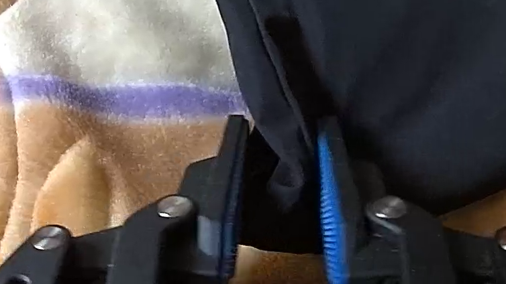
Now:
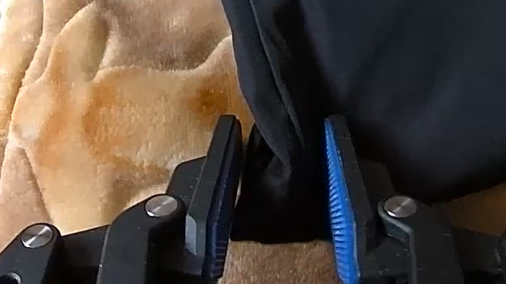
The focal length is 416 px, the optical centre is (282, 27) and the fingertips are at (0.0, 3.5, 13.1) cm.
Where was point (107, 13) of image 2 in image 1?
[105, 157]
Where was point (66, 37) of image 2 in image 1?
[54, 197]
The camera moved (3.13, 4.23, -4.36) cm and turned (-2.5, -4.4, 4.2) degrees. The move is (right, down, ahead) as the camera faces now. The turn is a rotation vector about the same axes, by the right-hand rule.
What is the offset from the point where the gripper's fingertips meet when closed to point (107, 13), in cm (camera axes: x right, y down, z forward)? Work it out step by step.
Same point in image 1: (105, 157)
Lens distortion: too large to triangulate
Estimated depth ≈ 15.7 cm
Right of the camera ≈ -7.1 cm
Down from the camera ≈ -0.6 cm
Offset = (right, down, depth) − fingertips = (-7.1, -0.6, 15.7) − (0.0, 3.5, 13.1) = (-7.1, -4.1, 2.6) cm
If I closed now, would that point be between the fingertips? no
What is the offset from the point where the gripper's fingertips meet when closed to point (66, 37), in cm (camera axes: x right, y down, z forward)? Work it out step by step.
Same point in image 1: (54, 197)
Lens distortion: too large to triangulate
Estimated depth ≈ 14.3 cm
Right of the camera ≈ -8.2 cm
Down from the camera ≈ 0.4 cm
Offset = (right, down, depth) − fingertips = (-8.2, 0.4, 14.3) − (0.0, 3.5, 13.1) = (-8.2, -3.1, 1.2) cm
If I closed now, would that point be between the fingertips? no
